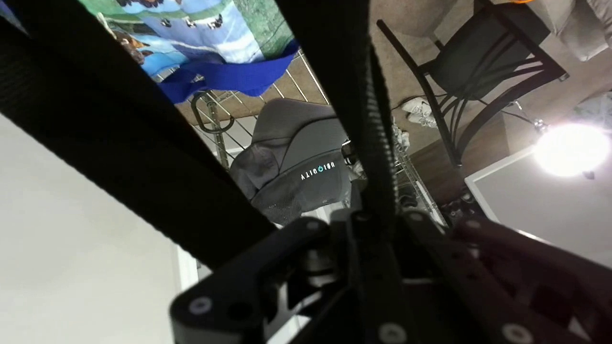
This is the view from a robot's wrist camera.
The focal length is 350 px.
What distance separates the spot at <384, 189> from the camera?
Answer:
Looks like 13 centimeters.
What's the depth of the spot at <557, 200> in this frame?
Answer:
Close to 321 centimeters.
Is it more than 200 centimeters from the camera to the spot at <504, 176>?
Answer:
yes
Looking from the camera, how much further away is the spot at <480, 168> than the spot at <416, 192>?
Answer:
Close to 177 centimeters.
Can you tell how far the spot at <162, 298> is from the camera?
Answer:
Its depth is about 73 centimeters.
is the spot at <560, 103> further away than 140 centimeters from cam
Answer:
yes
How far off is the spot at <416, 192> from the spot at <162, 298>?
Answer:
Roughly 156 centimeters in a straight line.
